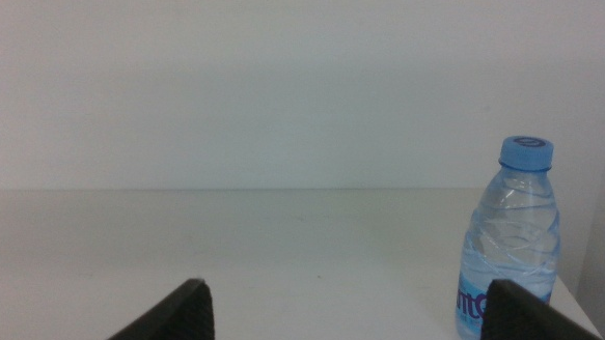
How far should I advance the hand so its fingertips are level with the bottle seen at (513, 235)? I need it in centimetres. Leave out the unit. 18.4
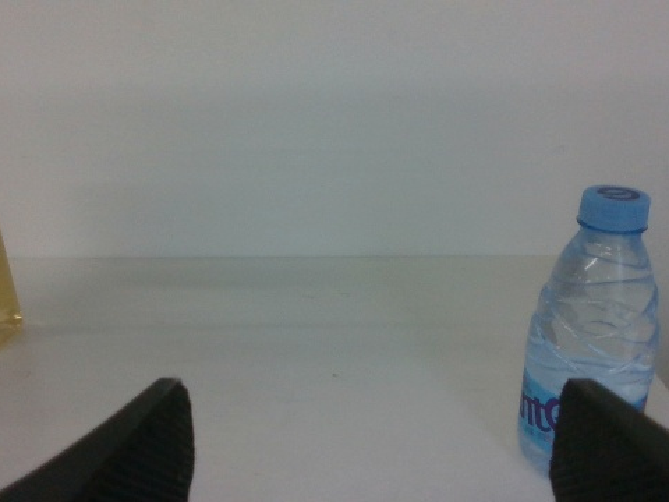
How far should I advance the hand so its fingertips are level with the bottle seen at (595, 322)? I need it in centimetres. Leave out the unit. 18.3
